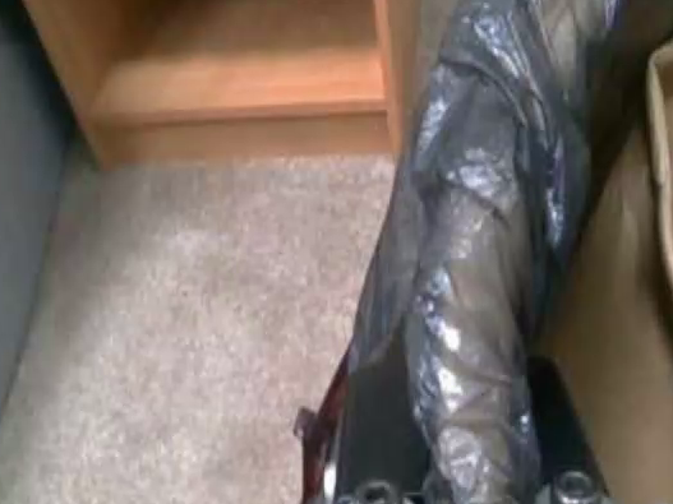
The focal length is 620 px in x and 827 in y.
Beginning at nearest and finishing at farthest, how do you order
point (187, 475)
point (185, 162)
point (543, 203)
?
point (543, 203), point (187, 475), point (185, 162)

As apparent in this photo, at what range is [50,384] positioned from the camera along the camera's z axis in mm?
682

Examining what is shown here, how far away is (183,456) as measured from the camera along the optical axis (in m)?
0.603

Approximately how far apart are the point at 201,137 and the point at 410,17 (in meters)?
0.284

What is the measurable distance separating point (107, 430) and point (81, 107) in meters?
0.317

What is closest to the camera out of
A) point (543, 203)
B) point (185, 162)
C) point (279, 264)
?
point (543, 203)

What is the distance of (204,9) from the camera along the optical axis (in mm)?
888

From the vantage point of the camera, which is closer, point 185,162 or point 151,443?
point 151,443

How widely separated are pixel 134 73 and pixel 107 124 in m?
0.059

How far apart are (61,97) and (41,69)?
4.6cm

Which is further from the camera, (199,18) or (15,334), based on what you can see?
(199,18)

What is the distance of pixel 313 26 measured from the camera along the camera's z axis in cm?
83.3

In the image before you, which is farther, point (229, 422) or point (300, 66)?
point (300, 66)

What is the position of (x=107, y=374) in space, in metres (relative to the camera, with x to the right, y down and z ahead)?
(-0.237, 0.097, 0.672)

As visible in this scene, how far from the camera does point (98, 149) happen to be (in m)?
0.839

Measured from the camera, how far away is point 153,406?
0.640 metres

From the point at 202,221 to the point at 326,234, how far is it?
0.155 meters

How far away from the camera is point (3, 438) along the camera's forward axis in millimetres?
661

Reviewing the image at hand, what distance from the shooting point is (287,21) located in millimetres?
845

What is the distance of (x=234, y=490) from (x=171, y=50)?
1.528 ft

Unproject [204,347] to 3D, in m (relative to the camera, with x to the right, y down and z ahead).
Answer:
(-0.135, 0.075, 0.660)

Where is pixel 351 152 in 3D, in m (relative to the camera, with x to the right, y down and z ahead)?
(0.020, -0.089, 0.769)

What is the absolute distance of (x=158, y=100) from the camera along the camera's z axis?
801 mm
